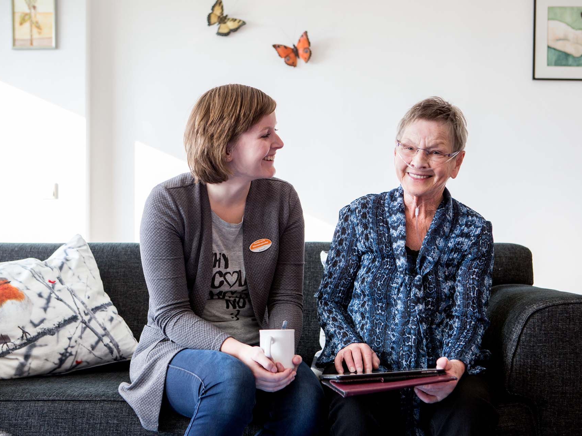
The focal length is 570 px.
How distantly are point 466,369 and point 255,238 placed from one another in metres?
0.62

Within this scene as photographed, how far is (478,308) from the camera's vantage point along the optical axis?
4.75 ft

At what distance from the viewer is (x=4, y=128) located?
2.67 m

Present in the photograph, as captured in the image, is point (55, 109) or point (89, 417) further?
point (55, 109)

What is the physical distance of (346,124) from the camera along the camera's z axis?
2.79 metres

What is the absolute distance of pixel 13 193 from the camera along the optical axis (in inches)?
105

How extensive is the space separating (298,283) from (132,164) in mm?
1547

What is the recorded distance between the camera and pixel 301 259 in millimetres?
1578

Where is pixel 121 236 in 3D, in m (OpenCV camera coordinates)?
(-0.84, 0.09, 2.80)

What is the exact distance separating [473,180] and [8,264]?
2064mm

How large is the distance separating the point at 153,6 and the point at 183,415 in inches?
82.4

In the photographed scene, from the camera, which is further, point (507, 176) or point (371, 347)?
point (507, 176)

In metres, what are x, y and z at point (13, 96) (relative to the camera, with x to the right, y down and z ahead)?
(-1.31, -0.58, 2.68)

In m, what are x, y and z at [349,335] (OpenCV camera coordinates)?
(0.15, 0.29, 1.42)

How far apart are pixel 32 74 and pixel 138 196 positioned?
2.45 ft

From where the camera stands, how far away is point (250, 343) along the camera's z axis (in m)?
1.47

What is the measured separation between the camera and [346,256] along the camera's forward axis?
1521 mm

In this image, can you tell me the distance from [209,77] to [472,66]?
4.21 ft

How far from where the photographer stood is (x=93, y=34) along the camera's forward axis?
277cm

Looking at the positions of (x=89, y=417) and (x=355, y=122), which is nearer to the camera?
(x=89, y=417)

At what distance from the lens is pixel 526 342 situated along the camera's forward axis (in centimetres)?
146
